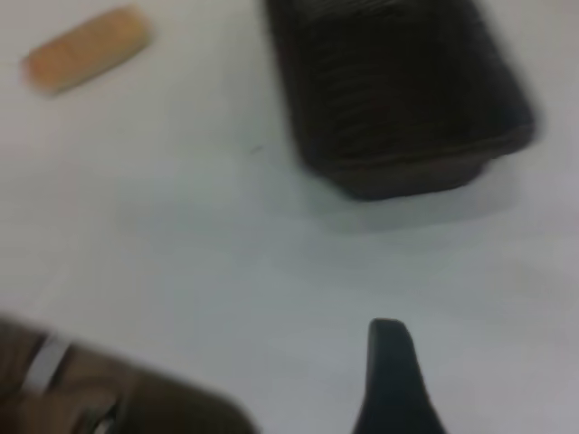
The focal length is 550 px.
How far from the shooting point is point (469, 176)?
0.49 metres

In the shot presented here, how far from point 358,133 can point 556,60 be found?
0.761 ft

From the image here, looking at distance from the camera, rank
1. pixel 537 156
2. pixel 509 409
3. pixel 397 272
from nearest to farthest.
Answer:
1. pixel 509 409
2. pixel 397 272
3. pixel 537 156

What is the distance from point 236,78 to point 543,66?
0.33 m

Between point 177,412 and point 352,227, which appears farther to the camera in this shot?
point 352,227

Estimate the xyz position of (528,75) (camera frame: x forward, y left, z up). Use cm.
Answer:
(57.8, -25.4, 15.2)

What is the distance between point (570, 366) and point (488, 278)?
90 millimetres

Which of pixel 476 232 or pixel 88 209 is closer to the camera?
pixel 476 232

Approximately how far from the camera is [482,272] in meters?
0.47

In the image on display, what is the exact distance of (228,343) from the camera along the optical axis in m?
0.46

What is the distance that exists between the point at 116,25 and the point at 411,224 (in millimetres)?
411

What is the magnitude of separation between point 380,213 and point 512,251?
0.12 meters

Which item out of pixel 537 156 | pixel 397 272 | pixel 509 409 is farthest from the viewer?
pixel 537 156

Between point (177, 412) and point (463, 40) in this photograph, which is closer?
point (177, 412)

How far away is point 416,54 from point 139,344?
40.7cm

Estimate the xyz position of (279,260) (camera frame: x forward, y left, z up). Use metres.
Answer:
(0.495, 0.005, -0.035)

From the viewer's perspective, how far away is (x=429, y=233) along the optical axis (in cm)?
49.6

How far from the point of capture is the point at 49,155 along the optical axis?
1.899 feet

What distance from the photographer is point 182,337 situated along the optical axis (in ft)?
1.53

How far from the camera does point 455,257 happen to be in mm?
482

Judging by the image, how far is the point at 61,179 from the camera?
56.2 cm

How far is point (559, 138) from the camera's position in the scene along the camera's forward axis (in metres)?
0.54

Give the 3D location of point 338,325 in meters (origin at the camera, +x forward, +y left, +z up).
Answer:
(0.460, -0.045, -0.087)
